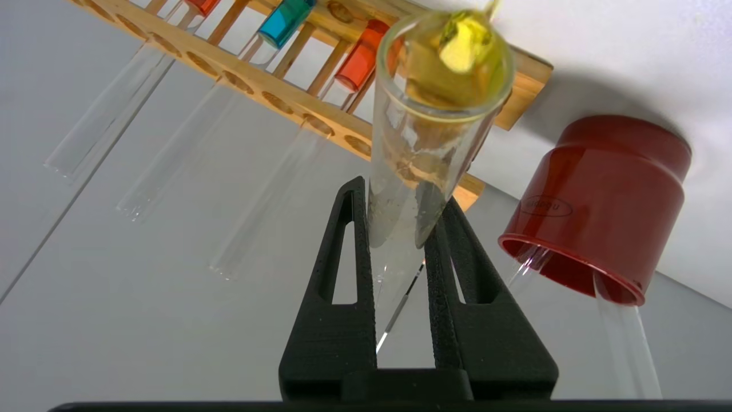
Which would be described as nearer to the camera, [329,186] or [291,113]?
[291,113]

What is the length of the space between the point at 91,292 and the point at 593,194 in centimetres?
51.3

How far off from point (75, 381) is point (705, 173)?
610 mm

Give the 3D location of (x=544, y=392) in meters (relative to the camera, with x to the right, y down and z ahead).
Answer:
(0.033, 0.034, 0.066)

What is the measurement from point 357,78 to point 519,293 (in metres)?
0.30

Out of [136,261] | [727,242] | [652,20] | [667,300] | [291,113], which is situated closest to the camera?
[652,20]

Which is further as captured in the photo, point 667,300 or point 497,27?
point 667,300

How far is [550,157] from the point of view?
0.23 meters

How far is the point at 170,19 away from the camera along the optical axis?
236 mm

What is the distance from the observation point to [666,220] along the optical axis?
0.20 meters

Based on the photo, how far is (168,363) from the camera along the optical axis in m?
0.41

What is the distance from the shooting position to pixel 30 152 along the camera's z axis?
46.2 centimetres

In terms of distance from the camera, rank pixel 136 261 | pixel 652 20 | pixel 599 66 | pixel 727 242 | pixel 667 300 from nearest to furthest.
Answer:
1. pixel 652 20
2. pixel 599 66
3. pixel 727 242
4. pixel 667 300
5. pixel 136 261

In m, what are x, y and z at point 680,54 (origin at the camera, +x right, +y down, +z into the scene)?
(0.139, -0.065, 0.160)

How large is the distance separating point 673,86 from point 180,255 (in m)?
0.46

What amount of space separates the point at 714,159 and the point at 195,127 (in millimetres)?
480

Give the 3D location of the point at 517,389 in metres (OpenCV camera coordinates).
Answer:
(0.028, 0.034, 0.066)

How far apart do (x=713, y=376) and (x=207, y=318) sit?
1.754ft

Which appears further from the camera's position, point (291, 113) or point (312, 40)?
point (312, 40)

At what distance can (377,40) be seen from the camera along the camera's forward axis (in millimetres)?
229

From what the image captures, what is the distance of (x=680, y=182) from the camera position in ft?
0.66

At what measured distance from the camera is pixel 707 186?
0.749ft

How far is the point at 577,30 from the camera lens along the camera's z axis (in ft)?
0.58
